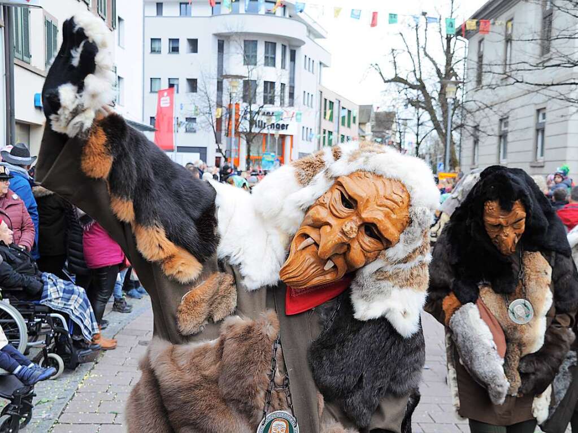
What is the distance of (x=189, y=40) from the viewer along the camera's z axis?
43.5m

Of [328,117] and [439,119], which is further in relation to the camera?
[328,117]

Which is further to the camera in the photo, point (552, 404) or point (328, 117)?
point (328, 117)

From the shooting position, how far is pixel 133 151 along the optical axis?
64.8 inches

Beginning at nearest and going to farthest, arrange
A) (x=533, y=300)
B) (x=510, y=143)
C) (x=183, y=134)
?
(x=533, y=300) → (x=510, y=143) → (x=183, y=134)

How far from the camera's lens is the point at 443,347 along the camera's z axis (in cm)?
661

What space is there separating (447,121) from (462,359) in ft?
57.6

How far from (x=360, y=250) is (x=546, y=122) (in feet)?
65.0

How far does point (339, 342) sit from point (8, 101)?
22.1 ft

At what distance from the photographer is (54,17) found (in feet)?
42.9

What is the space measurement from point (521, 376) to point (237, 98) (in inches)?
1193

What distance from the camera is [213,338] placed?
179 cm

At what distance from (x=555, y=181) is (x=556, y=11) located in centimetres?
748

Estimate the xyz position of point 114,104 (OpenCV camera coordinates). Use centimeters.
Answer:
(-55, -35, 171)

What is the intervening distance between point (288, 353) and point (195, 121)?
4156cm

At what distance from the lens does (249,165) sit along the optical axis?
2872 cm

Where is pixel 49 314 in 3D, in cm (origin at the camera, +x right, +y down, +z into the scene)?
(-206, 84, 468)

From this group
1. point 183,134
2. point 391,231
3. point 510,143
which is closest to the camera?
point 391,231

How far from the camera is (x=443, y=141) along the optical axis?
74.8 feet

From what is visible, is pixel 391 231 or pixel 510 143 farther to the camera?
pixel 510 143

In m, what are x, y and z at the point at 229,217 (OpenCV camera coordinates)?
(-0.21, 0.00, 1.90)

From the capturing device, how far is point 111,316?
272 inches

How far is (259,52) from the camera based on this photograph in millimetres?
43312
